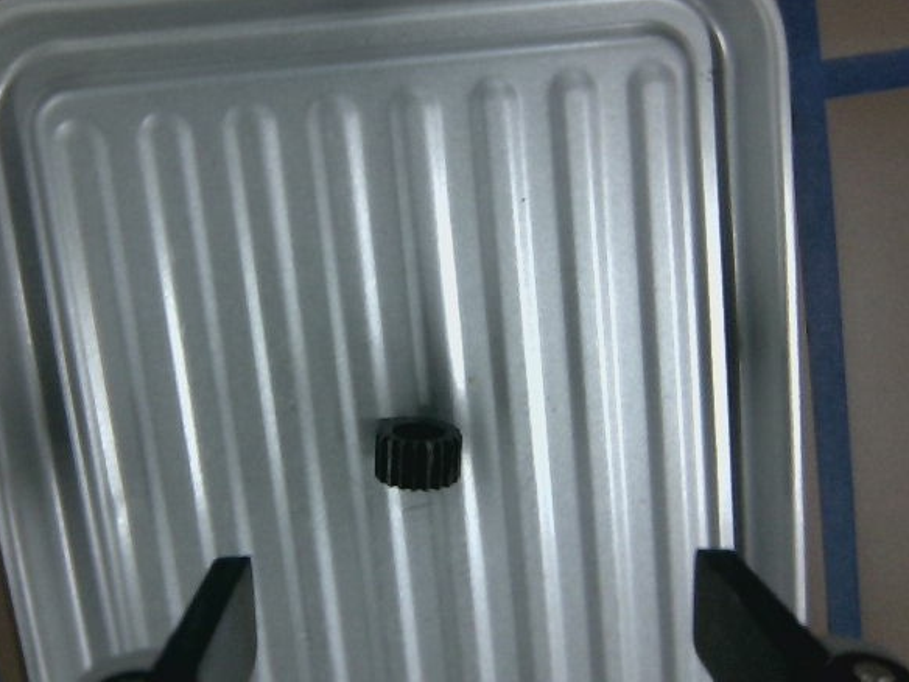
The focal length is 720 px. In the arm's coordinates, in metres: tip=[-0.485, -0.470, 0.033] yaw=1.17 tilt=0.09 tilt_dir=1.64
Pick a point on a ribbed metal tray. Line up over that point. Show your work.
Ribbed metal tray: at (265, 214)
Going straight down, the gripper lands at: (449, 515)
Offset right in the image ≈ -0.045 m
Offset up in the image ≈ 0.081 m
Image right, in the arm's axes = (cos(yaw), sin(yaw)) = (cos(1.17), sin(1.17)) = (0.390, 0.921)
Image up, in the arm's axes = (-sin(yaw), cos(yaw)) = (-0.921, 0.390)
Move = offset right * image right + offset up * image up = -0.045 * (0.390, 0.921) + 0.081 * (-0.921, 0.390) = (-0.092, -0.010) m
Goal = tip + move = (-0.485, -0.470) + (-0.092, -0.010) = (-0.577, -0.480) m
Length of the move = sqrt((-0.092)^2 + (-0.010)^2) = 0.093 m
Already lined up (within 0.02 m)? 0.093 >= 0.02, so no
